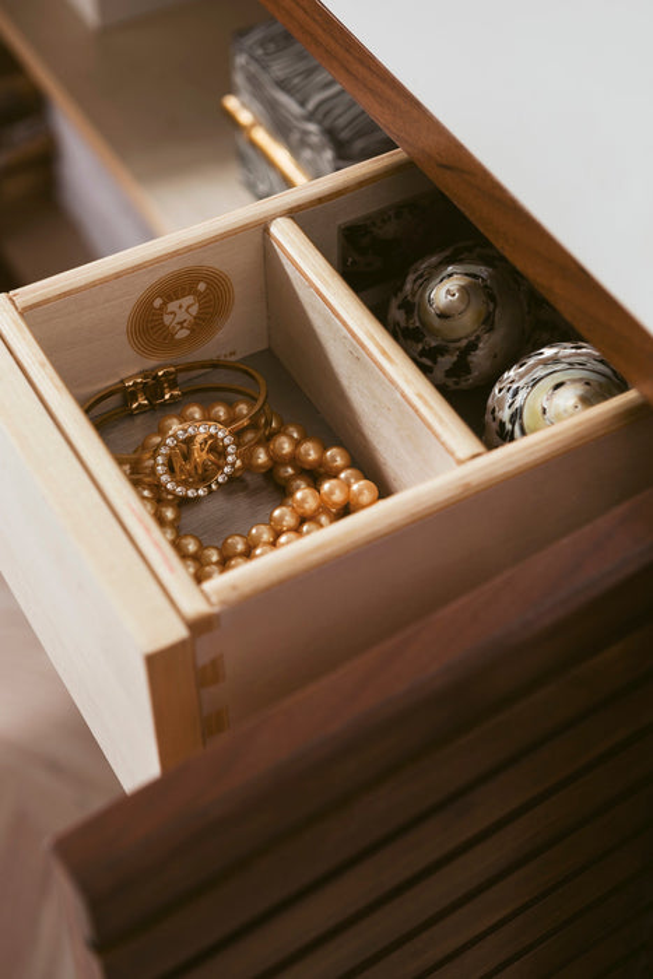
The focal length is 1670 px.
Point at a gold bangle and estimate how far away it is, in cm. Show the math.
Pixel: (189, 437)
Opposite edges: (95, 425), (263, 428)
Span in pixels = sqrt((263 - 95)^2 + (428 - 425)^2) = 168 px
Actual span ≈ 6.2 cm
Distance = focal length * actual span / span in pixels = 1670 * 6.2 / 168 = 61.6 cm
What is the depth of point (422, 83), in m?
0.54
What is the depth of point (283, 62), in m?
0.73
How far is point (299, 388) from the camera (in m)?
0.65
